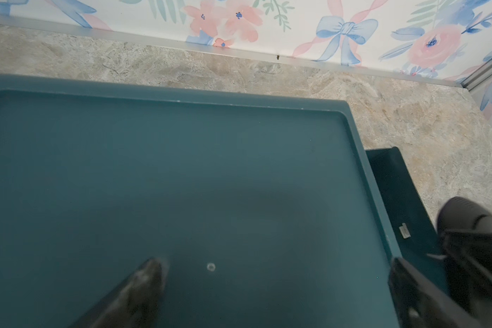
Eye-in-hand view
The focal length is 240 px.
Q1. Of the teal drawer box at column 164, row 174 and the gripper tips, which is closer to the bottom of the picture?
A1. The gripper tips

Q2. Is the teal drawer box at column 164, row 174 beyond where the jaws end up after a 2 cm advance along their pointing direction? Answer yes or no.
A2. Yes

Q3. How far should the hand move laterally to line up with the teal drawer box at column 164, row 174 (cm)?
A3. left by 5.6

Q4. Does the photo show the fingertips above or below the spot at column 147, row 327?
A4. Above

